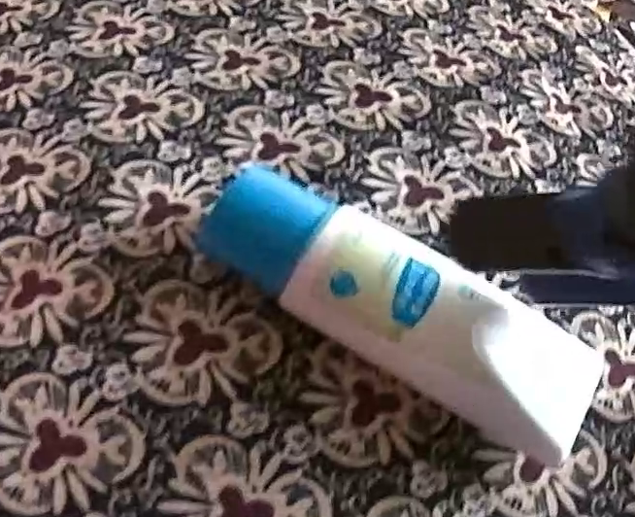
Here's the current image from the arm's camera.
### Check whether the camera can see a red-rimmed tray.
no

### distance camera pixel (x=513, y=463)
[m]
0.194

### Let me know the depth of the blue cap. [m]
0.201

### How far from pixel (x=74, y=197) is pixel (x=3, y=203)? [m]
0.023

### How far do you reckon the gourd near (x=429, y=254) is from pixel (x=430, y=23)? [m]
gourd not found

